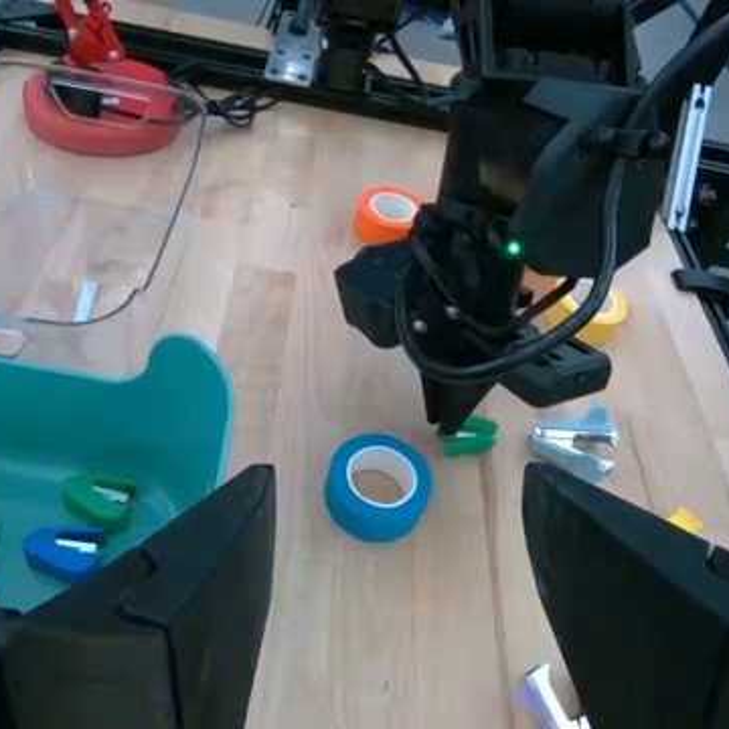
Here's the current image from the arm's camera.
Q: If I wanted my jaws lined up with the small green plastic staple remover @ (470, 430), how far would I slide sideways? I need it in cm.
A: right: 7.8
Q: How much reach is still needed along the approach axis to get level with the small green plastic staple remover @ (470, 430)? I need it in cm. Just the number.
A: 29.7
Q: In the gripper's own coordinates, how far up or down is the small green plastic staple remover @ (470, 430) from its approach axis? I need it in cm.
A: down: 12.9
